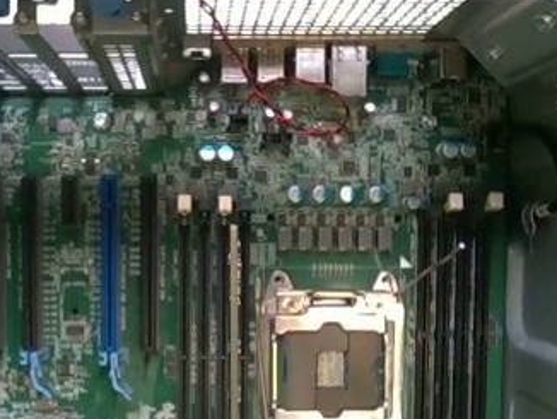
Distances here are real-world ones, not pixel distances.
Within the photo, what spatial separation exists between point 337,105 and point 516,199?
0.104 meters

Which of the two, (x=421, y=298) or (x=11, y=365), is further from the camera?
(x=421, y=298)

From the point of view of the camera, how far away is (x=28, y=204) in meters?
0.337

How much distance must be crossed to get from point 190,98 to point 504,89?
165 millimetres

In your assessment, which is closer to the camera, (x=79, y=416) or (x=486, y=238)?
(x=79, y=416)

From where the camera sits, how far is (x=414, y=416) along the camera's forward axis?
362 millimetres

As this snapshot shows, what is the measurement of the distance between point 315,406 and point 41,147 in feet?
0.649

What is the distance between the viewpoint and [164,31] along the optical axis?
286 mm

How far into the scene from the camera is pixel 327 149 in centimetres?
36.2

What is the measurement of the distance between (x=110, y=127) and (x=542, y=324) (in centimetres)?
23.7

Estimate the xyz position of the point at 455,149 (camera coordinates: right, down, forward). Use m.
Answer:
(0.090, -0.030, 0.367)

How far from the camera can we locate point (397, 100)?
1.206 feet

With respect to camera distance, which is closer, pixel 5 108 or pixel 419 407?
pixel 5 108

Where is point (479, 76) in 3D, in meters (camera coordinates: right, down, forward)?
(0.103, -0.069, 0.374)

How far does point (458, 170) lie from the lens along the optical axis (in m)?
0.370

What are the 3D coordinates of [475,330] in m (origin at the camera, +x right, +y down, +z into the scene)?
(0.103, 0.064, 0.367)

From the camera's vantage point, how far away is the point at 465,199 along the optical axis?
361 mm

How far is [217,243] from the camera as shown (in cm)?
35.1

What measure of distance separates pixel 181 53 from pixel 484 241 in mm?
185

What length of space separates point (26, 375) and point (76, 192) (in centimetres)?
10.0

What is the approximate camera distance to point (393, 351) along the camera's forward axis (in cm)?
36.1
